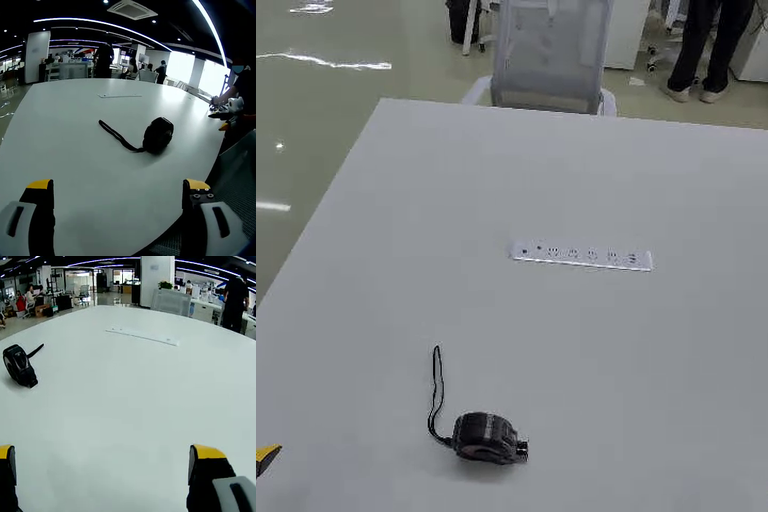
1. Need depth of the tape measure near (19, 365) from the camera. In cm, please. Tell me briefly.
27.2cm, roughly.
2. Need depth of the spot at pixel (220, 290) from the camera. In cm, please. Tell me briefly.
433.0cm, roughly.
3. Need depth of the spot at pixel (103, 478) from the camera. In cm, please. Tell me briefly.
16.9cm, roughly.
